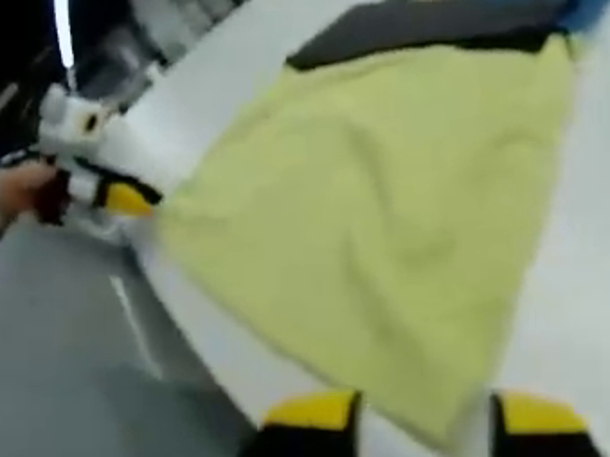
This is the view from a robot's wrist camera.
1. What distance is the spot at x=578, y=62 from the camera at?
About 17.2cm.
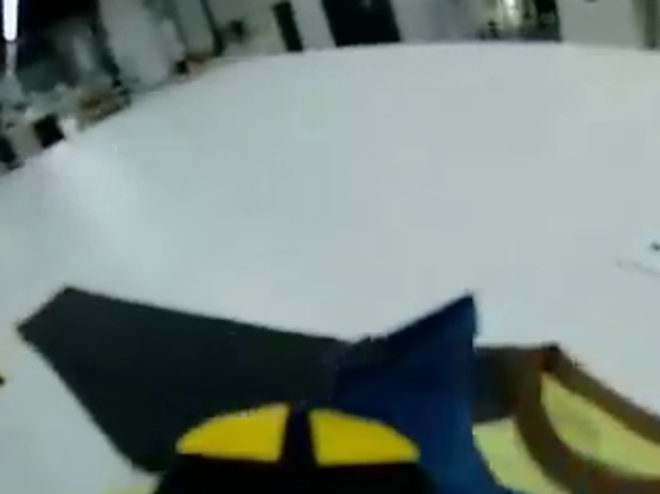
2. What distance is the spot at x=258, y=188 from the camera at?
About 53.6cm.
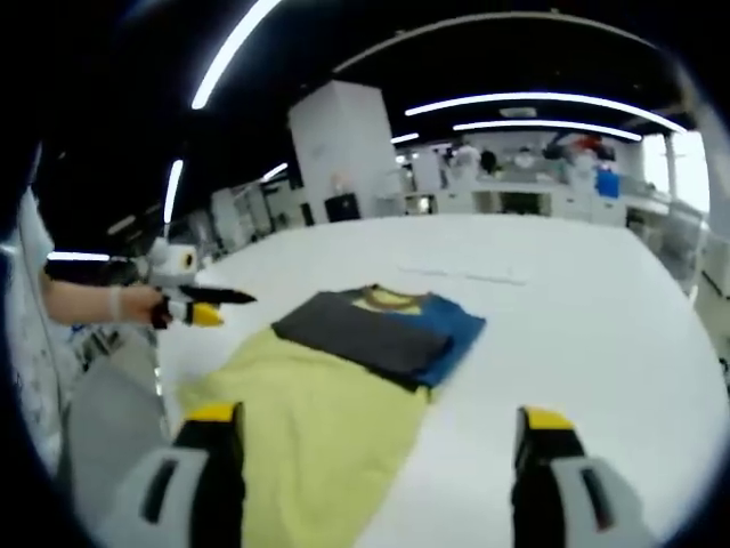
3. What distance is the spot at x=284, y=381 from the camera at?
About 29.5cm.
